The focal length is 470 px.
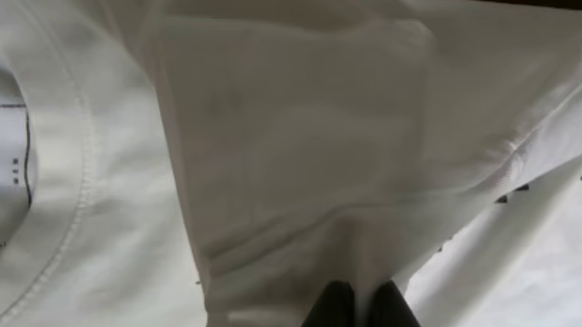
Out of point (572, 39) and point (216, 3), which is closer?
point (216, 3)

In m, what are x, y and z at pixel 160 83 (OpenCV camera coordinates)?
(-0.052, -0.033, 0.197)

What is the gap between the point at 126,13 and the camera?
192mm

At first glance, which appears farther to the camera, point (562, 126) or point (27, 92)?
point (562, 126)

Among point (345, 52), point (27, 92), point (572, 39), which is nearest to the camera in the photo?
point (27, 92)

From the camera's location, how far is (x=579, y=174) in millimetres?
243

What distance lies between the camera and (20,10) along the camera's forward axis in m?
0.19

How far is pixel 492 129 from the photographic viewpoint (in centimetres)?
22.2

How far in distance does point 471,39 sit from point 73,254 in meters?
0.21

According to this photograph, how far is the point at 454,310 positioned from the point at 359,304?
0.17 m

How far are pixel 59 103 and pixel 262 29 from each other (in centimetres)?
8.5

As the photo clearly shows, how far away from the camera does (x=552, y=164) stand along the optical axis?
9.18 inches

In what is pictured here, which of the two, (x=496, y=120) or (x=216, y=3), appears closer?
(x=216, y=3)

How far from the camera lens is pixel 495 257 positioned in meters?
0.24

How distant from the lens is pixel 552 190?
0.24 m

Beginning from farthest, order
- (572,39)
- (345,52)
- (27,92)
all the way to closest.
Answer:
(572,39), (345,52), (27,92)

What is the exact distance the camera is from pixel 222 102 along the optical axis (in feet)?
0.65

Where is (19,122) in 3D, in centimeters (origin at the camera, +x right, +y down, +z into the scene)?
(-10.2, -1.6, 19.0)

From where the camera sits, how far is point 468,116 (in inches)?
8.76

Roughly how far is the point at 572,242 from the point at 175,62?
23.6cm

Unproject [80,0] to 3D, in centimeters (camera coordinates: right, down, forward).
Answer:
(-8.1, -6.4, 18.8)

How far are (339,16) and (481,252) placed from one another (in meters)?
0.14

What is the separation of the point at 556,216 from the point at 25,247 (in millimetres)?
255
